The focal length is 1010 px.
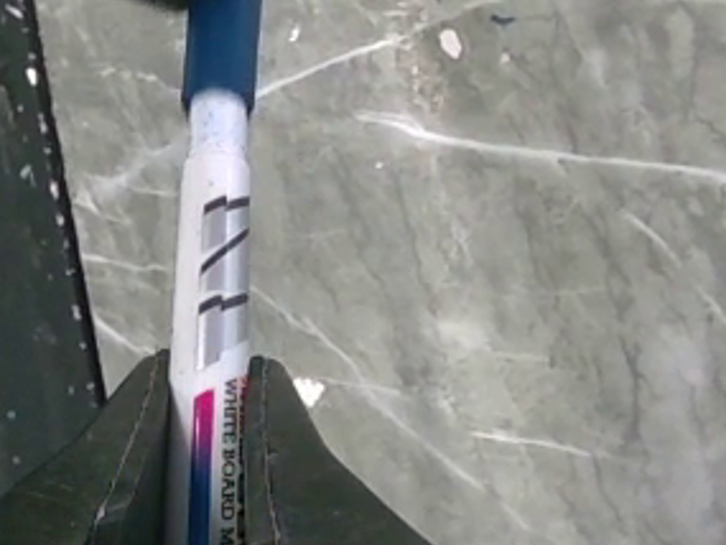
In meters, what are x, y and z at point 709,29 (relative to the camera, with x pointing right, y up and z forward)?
(0.082, 0.059, 0.250)

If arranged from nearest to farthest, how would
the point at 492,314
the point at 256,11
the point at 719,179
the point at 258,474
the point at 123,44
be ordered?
the point at 258,474 → the point at 256,11 → the point at 719,179 → the point at 492,314 → the point at 123,44

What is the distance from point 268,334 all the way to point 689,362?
0.116 m

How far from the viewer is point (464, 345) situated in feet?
0.909

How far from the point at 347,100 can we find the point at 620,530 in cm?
13.6

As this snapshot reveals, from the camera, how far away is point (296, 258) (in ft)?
0.962

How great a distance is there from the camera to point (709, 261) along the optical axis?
0.833 feet

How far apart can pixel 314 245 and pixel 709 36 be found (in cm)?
11.6

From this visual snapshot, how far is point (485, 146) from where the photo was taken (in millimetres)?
271

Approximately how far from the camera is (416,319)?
28.1 cm

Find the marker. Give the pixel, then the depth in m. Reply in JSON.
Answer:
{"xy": [217, 240], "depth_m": 0.130}

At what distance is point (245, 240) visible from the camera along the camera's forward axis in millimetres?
134

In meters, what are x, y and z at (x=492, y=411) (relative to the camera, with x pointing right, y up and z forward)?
(0.034, -0.037, 0.276)

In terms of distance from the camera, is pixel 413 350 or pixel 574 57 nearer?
pixel 574 57

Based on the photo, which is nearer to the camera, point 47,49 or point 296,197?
point 296,197

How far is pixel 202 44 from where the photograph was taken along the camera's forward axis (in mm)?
146

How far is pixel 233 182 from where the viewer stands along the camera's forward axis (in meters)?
0.135

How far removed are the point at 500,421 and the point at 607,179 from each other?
0.228 ft
